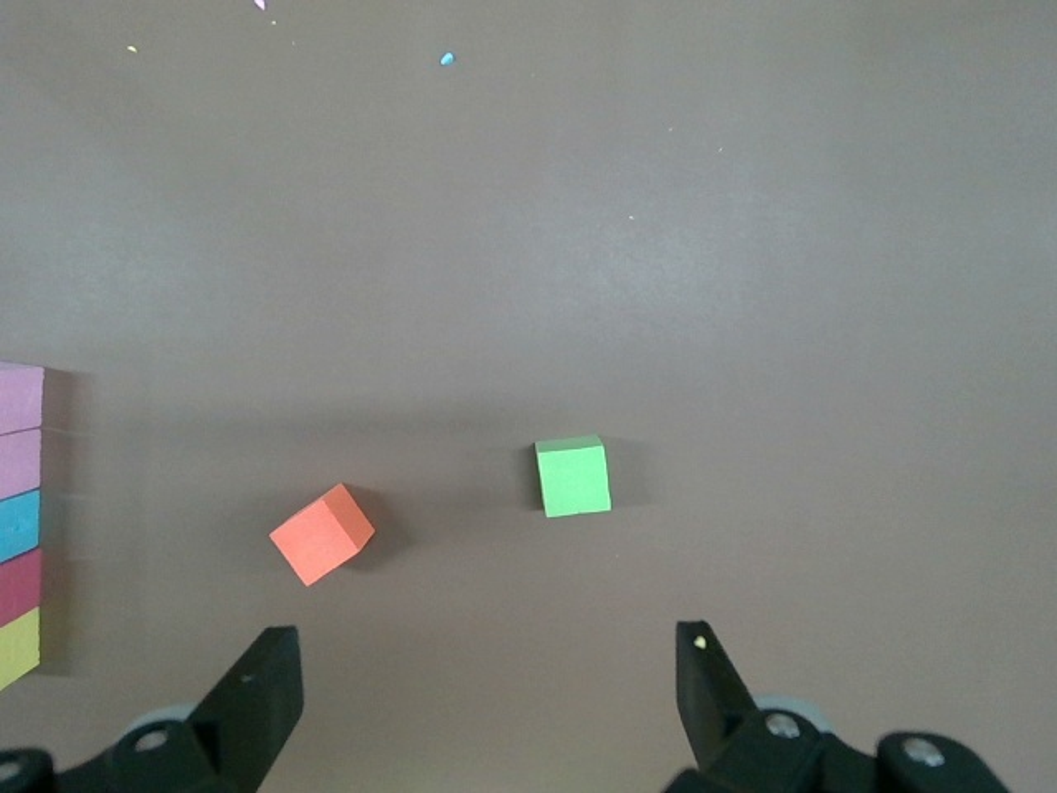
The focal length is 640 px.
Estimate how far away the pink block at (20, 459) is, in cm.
61.9
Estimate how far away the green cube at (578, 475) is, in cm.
56.2
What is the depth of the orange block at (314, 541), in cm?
56.0
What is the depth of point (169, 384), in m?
0.618
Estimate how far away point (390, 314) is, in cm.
60.7
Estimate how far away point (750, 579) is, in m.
0.634
